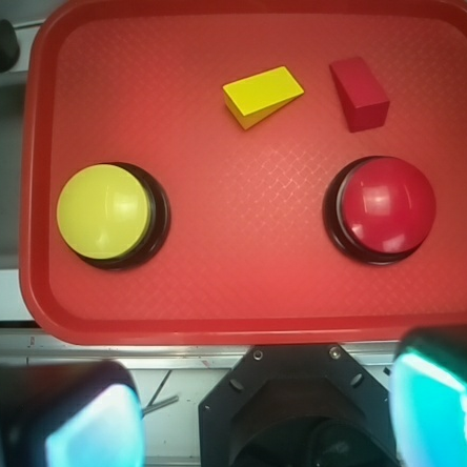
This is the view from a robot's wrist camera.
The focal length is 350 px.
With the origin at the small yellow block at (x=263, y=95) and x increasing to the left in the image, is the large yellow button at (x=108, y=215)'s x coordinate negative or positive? positive
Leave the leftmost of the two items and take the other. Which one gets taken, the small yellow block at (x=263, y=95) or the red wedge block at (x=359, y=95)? the red wedge block
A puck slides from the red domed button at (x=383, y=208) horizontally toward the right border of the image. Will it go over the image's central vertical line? no
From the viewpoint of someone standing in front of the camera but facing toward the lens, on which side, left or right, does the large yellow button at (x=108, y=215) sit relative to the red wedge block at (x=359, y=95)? right
